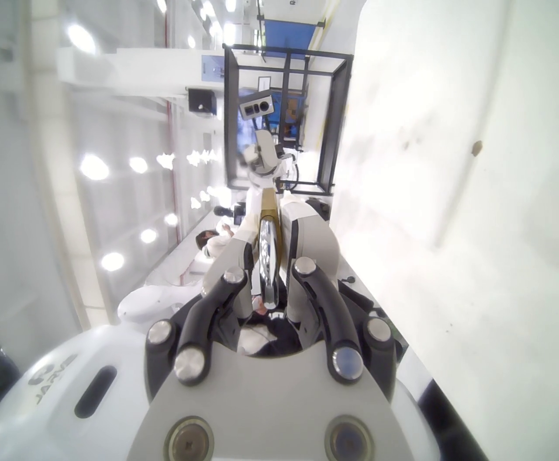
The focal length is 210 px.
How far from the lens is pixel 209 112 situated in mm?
4081

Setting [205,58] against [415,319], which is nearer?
[415,319]

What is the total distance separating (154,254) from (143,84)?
368.7 centimetres

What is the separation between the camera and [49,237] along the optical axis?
3120 mm

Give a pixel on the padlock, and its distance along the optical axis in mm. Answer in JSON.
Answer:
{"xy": [267, 231], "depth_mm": 106}

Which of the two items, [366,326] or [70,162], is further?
[70,162]

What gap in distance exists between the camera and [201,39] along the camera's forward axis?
4.238m

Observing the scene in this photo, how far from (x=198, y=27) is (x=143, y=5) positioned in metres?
1.058

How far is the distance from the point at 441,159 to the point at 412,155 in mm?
54

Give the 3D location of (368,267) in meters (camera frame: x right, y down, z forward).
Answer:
(0.168, 0.082, 0.390)

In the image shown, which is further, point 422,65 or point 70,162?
point 70,162

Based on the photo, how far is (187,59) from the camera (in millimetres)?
3359

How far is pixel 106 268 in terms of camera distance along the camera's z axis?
13.263 ft

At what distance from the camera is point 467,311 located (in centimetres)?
19.0

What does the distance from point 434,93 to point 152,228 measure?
5.765 meters

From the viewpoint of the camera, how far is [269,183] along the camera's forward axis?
1.301 feet

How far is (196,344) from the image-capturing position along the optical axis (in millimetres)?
62

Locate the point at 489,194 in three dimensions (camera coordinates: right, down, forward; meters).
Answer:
(0.188, -0.026, 0.176)
